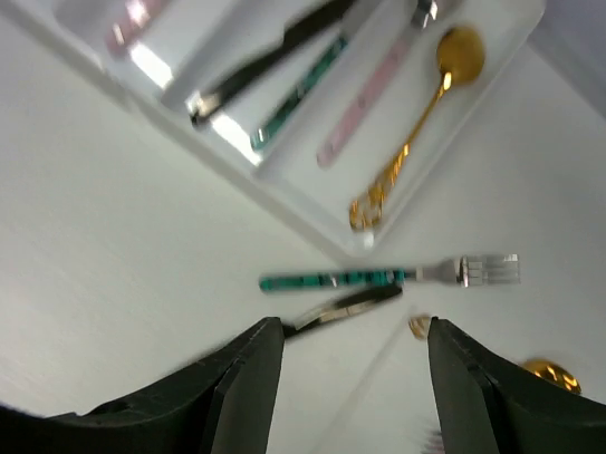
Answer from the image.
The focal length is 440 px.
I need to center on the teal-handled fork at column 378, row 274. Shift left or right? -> right
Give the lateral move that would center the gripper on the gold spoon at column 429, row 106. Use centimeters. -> 5.9 cm to the right
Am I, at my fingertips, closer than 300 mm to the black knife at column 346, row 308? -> yes
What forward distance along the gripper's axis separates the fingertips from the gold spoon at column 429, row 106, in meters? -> approx. 0.247 m
